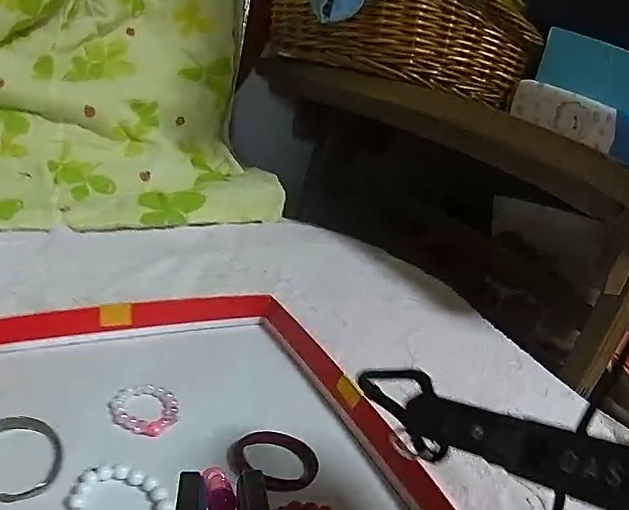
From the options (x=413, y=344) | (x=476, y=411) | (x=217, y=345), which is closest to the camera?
(x=476, y=411)

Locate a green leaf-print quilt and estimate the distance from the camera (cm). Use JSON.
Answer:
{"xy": [21, 17], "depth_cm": 65.2}

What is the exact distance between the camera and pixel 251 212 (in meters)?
0.721

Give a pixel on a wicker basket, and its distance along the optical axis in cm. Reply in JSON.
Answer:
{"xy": [398, 17], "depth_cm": 66.7}

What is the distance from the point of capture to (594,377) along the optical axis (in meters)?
0.661

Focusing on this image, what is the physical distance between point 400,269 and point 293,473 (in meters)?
0.445

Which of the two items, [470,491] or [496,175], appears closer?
[470,491]

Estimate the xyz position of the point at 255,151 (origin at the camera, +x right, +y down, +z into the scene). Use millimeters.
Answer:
(-126, -237, 1101)

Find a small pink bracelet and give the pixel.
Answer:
(143,410)

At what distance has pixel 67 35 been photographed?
0.726 m

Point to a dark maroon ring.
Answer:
(272, 460)

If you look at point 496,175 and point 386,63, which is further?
point 496,175

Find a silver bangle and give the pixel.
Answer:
[12, 459]

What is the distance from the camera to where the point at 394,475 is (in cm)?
29.7

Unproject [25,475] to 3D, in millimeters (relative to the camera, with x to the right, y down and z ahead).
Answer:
(-159, 119, 218)

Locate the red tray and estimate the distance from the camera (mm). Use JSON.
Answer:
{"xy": [117, 315], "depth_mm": 363}

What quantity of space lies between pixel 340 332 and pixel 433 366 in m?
0.097

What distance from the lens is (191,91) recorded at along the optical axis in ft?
2.783

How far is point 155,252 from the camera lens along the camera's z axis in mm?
551

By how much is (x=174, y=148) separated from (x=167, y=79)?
139mm

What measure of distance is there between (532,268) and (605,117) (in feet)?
0.975

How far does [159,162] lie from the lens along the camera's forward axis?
0.764m

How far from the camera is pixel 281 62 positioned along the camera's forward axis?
3.140ft
